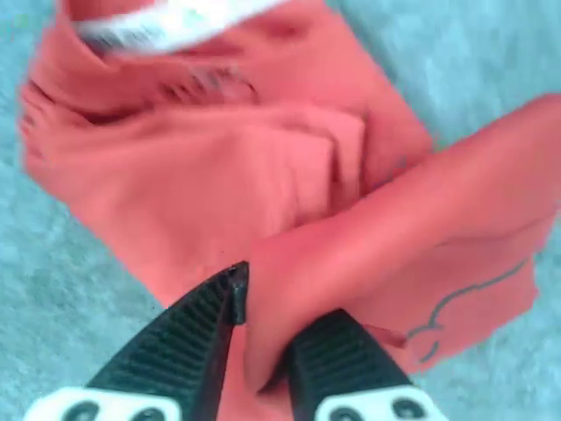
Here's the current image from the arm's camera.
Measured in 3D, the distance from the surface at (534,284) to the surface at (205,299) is 14 cm.
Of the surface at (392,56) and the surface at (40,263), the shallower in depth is the surface at (392,56).
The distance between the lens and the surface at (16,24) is 13 cm.
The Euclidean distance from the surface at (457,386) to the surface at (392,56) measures 16 cm.
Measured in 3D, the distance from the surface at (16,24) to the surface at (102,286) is 10 cm.
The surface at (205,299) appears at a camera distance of 11 cm.
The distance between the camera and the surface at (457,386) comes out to 19 cm.
